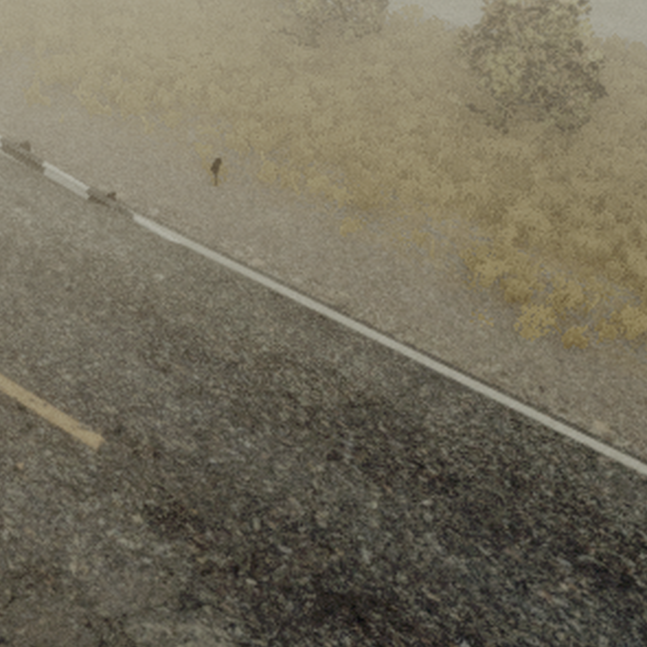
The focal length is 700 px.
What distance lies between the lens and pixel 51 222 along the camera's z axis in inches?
461

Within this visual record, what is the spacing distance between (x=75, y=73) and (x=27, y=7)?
165 inches

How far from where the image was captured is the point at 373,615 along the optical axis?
833 cm

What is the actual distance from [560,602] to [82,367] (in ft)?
22.0

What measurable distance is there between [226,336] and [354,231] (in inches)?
134

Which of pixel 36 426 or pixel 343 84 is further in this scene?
pixel 343 84

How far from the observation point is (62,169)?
12.9 m

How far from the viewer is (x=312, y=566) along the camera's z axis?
859cm

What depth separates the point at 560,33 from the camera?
13030 millimetres

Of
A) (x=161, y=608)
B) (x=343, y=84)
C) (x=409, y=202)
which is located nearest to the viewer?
(x=161, y=608)

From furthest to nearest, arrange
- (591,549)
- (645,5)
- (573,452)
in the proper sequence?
(645,5) > (573,452) > (591,549)

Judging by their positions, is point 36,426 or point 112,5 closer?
point 36,426

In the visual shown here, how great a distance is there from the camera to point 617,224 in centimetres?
1361

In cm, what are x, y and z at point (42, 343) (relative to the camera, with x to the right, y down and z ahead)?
(-393, 19, 1011)

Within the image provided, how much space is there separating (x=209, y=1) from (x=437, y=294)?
37.3 ft

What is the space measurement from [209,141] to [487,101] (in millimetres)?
6519

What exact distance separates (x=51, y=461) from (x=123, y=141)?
7.04m

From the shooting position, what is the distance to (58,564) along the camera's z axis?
8324mm

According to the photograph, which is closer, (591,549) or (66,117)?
(591,549)

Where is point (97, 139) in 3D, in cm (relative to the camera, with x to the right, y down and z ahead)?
(-447, -371, 1360)

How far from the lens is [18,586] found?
26.8ft

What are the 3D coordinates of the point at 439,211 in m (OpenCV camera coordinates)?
(2.27, -2.25, 13.44)

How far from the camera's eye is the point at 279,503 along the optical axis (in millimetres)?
9022
